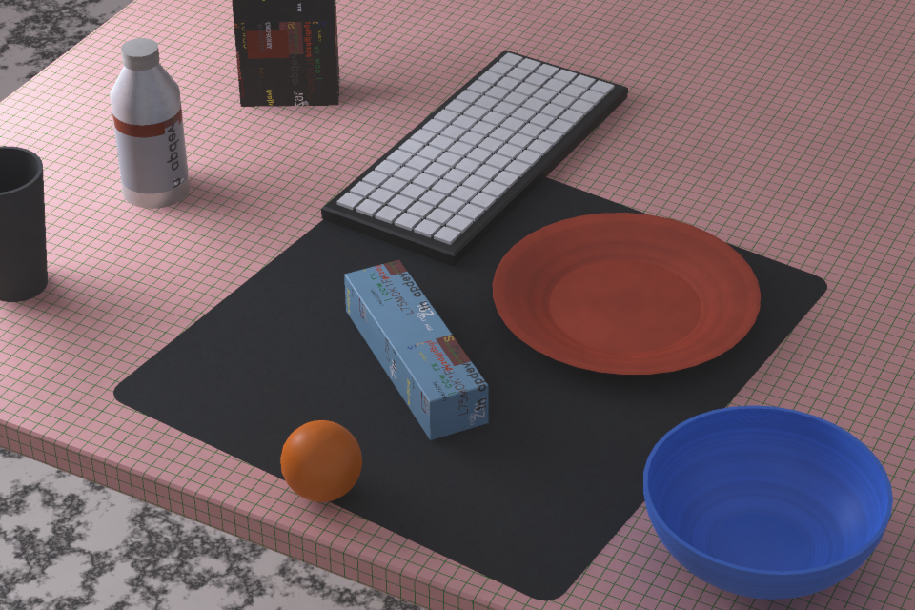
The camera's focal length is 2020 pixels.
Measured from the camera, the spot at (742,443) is 1.42 metres away.
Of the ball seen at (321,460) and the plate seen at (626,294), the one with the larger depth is the plate.
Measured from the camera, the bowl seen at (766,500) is 1.41 metres away.
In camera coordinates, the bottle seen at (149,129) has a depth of 1.66 metres.
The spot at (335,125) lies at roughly 1.81 metres from the camera.
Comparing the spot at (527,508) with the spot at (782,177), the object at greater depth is the spot at (782,177).
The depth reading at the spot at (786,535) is 1.39 metres.
